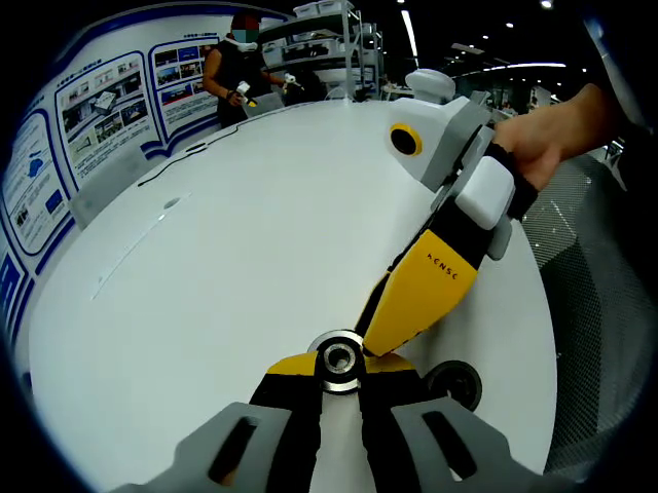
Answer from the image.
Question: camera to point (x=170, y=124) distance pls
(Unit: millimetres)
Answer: 1386 millimetres

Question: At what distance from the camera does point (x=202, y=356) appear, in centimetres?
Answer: 13.7 centimetres

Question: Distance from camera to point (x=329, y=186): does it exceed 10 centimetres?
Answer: Yes

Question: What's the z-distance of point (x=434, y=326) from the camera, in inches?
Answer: 5.8 inches

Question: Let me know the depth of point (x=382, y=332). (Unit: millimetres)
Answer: 77 millimetres

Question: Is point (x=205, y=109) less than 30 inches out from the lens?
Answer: No

